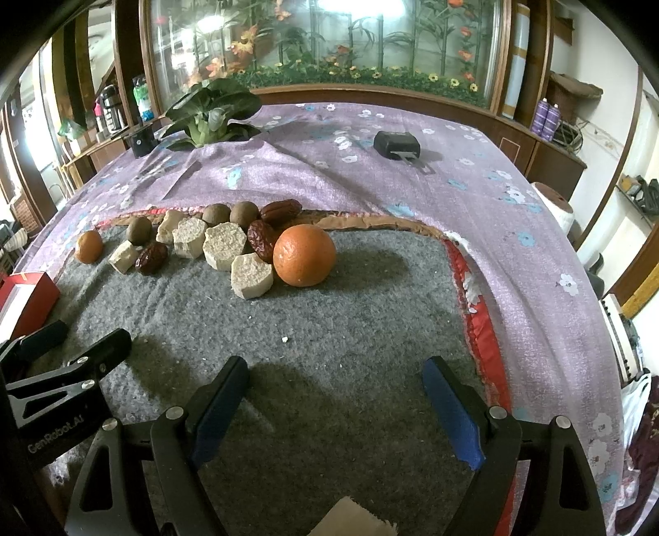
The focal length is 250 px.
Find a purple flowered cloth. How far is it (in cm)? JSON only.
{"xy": [314, 153], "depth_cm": 27.9}
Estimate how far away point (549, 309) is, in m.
0.139
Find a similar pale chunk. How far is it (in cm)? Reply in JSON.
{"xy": [225, 239], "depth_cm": 15.1}
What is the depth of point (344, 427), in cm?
10.1
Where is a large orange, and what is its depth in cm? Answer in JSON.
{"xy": [305, 252], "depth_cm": 12.7}
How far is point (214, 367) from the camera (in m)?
0.117
